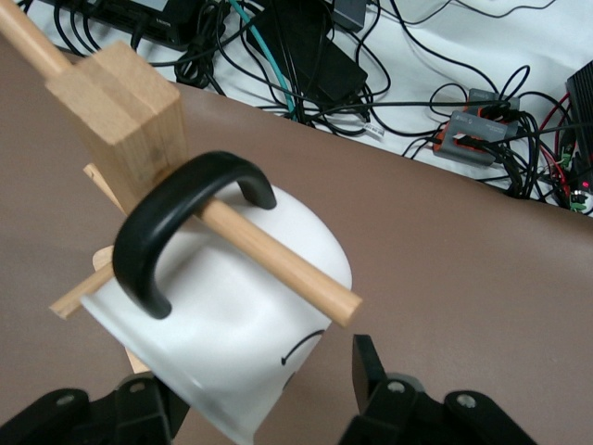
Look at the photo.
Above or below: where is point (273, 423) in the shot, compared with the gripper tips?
below
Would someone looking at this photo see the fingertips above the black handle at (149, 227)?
no
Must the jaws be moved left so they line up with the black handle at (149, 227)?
yes
